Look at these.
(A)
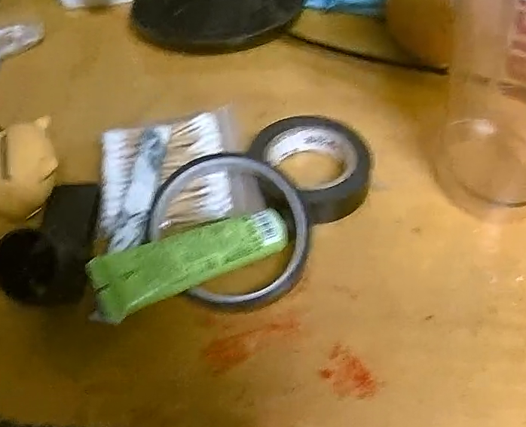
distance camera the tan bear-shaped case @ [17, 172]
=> About 0.302 m.
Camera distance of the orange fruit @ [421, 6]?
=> About 0.376 m.
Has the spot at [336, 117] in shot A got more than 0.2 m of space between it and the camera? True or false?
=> True.
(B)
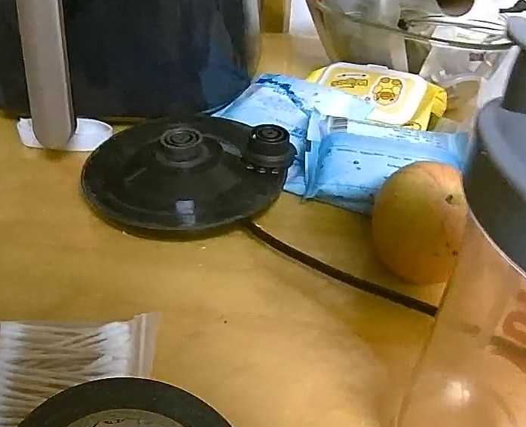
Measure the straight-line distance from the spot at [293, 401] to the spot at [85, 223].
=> About 0.188 m.
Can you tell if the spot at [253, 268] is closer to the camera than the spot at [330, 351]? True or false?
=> False.
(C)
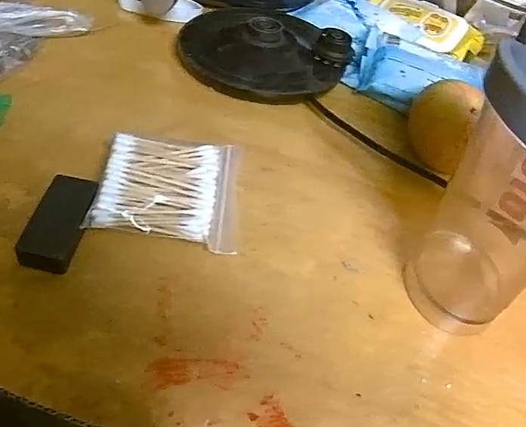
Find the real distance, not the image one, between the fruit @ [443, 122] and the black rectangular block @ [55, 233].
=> About 0.283 m.
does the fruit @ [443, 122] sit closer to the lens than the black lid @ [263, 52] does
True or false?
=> True.
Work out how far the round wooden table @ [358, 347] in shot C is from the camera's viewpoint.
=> About 0.316 m.
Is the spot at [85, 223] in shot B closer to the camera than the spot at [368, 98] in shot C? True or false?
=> True.
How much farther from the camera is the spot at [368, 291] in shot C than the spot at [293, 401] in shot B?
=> 0.088 m.
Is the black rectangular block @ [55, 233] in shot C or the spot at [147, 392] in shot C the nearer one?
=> The spot at [147, 392] in shot C.
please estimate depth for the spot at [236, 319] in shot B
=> About 0.301 m.
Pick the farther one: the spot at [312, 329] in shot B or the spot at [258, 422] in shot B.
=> The spot at [312, 329] in shot B.
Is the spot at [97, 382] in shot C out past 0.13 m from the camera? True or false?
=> True.
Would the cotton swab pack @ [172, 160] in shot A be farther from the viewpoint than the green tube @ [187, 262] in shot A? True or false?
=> True.
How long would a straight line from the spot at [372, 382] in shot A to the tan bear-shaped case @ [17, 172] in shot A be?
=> About 0.225 m.
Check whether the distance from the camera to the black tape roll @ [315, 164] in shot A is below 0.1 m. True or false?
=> False.
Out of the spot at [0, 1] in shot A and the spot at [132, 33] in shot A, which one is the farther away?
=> The spot at [0, 1] in shot A.
